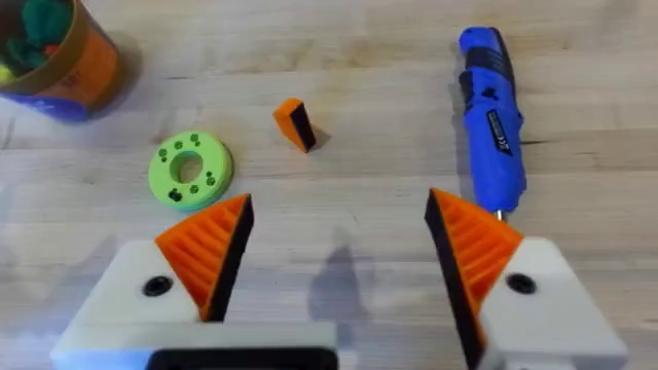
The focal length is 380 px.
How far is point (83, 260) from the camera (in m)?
0.41
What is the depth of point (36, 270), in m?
0.41
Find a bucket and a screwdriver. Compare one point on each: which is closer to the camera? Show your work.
Bucket: pixel (69, 87), depth ~ 40.8 cm
Screwdriver: pixel (491, 114), depth ~ 36.5 cm
Depths: 36.5 < 40.8
Closer: screwdriver
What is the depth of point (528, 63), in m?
0.42
